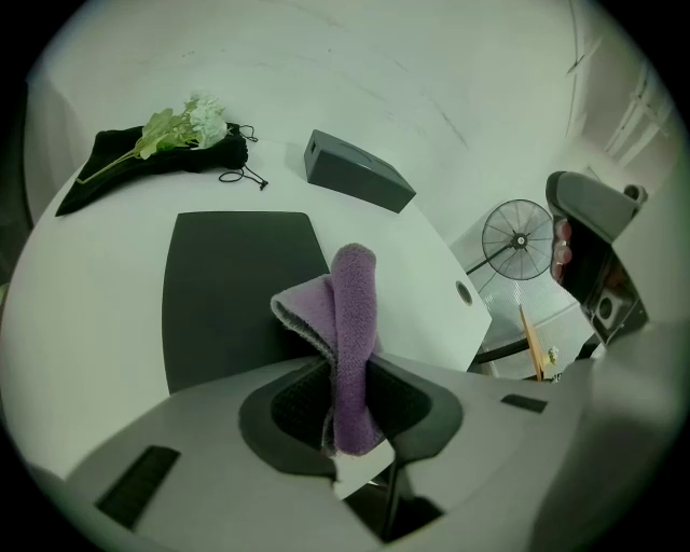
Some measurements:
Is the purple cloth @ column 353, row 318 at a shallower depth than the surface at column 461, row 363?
yes
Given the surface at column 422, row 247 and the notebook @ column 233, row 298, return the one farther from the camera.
the surface at column 422, row 247
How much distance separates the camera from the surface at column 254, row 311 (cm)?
~11.5 centimetres
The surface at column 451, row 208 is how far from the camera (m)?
~0.927 metres
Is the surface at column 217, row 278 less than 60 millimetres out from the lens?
no
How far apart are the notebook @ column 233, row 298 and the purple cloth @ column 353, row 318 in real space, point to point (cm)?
~9.4 centimetres
